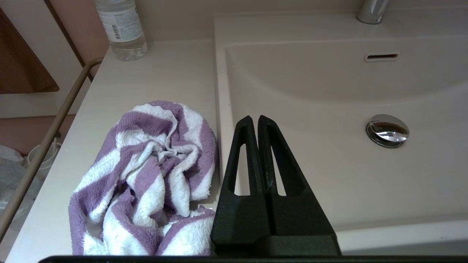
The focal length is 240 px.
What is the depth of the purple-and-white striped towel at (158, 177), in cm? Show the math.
Physical size: about 12.8 cm
Edge pixels: (82, 177), (211, 178)
Size in pixels = sqrt((211 - 82)^2 + (178 - 177)^2) = 129 px
Distance = focal length * physical size / size in pixels = 240 * 12.8 / 129 = 23.8 cm
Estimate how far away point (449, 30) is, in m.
0.43
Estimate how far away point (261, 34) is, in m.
0.43
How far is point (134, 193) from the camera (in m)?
0.25
